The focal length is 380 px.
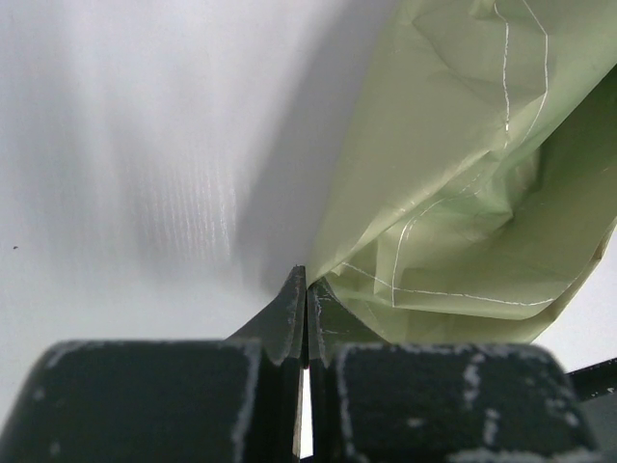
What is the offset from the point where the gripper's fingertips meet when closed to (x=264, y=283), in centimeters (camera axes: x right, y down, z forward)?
(-1.9, 0.3, 1.4)

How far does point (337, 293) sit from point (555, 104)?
4.07 inches

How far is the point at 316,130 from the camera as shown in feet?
0.543

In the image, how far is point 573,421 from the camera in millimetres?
30

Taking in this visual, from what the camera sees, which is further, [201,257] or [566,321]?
[566,321]

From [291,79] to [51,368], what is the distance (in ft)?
0.491

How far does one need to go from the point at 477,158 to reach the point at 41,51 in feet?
0.510

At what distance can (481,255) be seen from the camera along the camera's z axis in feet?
0.554

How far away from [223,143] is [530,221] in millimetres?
139

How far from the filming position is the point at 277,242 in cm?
16.4

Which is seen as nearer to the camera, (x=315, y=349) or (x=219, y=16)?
(x=315, y=349)

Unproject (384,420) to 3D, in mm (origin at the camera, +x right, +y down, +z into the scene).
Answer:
(6, 15, 31)

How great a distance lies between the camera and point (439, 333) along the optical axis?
0.548 ft

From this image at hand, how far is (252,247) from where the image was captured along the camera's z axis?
16.0 centimetres

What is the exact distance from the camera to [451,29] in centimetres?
13.1

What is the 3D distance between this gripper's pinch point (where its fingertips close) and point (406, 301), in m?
0.045

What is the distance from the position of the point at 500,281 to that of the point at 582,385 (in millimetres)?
127

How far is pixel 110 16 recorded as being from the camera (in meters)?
0.139

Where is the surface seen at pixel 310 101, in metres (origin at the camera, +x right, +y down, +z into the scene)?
(0.000, -0.058, 0.164)

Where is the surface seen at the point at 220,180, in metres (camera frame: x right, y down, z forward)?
(-0.038, -0.022, 0.155)

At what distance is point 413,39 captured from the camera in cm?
13.6

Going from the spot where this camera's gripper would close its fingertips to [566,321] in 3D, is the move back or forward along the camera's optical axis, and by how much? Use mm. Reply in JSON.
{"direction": "forward", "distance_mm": 68}

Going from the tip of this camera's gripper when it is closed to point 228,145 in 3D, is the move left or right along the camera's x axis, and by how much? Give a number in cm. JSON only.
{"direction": "left", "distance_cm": 3.3}

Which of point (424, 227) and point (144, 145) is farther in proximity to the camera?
point (424, 227)

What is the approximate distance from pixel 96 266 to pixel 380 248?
0.369 feet

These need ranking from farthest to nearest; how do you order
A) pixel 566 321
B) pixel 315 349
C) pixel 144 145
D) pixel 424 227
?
1. pixel 566 321
2. pixel 424 227
3. pixel 144 145
4. pixel 315 349

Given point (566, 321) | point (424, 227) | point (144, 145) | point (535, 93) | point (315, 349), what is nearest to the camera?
point (315, 349)
